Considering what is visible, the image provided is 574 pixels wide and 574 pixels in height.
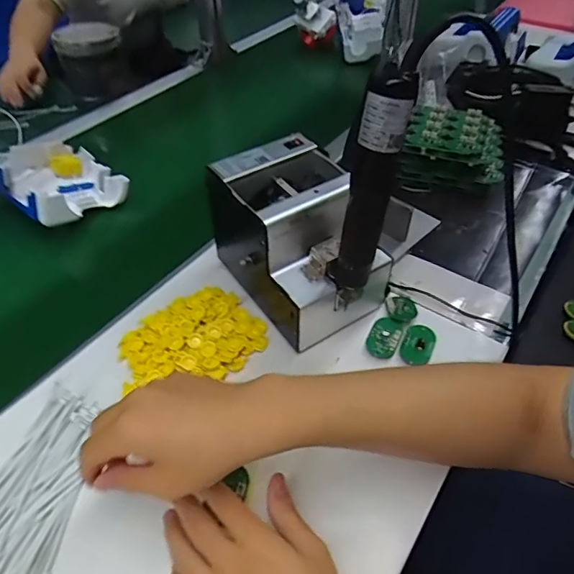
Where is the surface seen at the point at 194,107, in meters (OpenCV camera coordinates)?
(-0.216, -0.420, 1.113)

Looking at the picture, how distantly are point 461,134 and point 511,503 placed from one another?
0.51 m

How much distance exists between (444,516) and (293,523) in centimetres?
33.1

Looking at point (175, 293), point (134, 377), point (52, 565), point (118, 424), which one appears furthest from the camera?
point (175, 293)

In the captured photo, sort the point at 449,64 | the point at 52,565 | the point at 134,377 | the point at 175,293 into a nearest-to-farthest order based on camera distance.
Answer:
the point at 52,565
the point at 134,377
the point at 175,293
the point at 449,64

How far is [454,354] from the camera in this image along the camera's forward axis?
560 millimetres

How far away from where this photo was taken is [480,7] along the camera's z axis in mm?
1081

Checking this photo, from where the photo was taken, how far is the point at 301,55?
1.09 meters

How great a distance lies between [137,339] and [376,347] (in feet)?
0.86

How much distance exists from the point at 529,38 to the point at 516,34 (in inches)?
2.85

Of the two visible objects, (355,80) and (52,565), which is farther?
(355,80)

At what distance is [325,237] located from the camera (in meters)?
0.51

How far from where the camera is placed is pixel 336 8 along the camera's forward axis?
1.05 meters

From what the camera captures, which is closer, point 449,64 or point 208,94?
point 449,64

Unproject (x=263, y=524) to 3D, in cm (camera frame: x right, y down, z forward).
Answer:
(-1.7, 17.6, 35.2)

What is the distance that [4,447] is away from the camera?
1.436ft

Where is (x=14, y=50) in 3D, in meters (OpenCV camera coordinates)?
(-0.518, -0.448, 0.903)

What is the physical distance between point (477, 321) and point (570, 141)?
478mm

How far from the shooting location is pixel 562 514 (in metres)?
0.57

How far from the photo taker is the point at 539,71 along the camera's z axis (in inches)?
33.80

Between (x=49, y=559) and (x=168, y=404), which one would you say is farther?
(x=49, y=559)

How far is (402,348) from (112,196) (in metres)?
0.47

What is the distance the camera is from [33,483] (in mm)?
412
